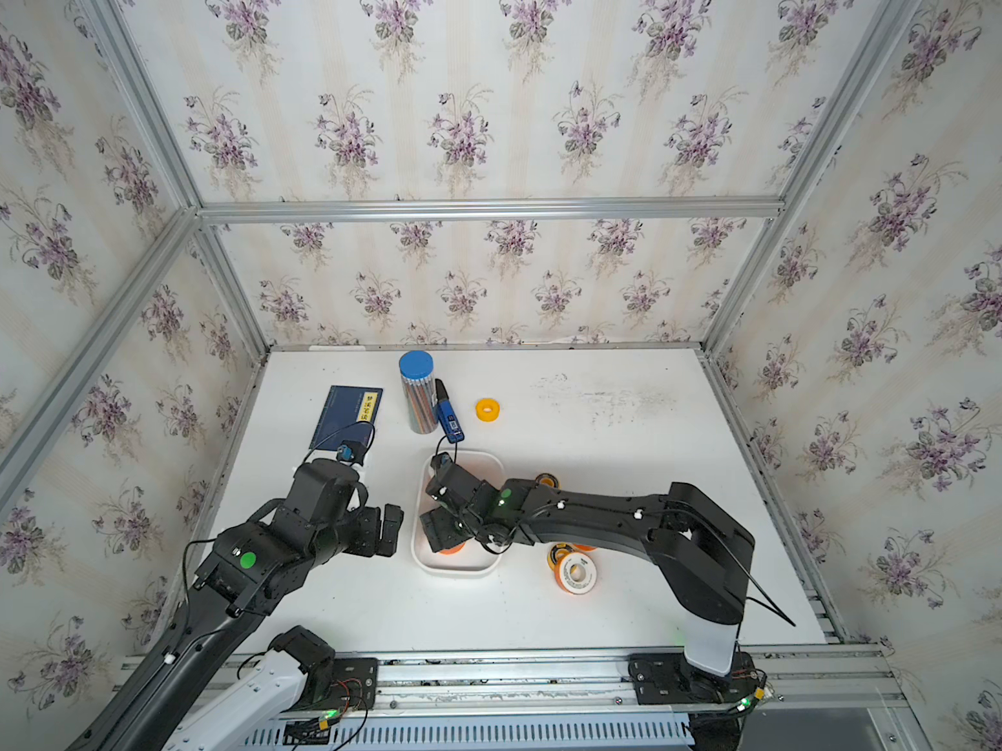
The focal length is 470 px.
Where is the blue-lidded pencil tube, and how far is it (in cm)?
(417, 367), 93.5 cm
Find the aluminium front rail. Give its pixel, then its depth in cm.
(539, 685), 76.2 cm
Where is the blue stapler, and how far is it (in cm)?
(453, 431), 102.8 cm
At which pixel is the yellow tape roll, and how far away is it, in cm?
(488, 410), 109.8 cm
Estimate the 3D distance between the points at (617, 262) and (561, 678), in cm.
86.0
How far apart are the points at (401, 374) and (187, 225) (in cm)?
49.4
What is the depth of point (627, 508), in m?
0.523
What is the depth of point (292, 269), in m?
1.092
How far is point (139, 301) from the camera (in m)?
0.765
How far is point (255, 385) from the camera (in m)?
1.216
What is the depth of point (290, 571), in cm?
46.7
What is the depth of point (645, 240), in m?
1.061
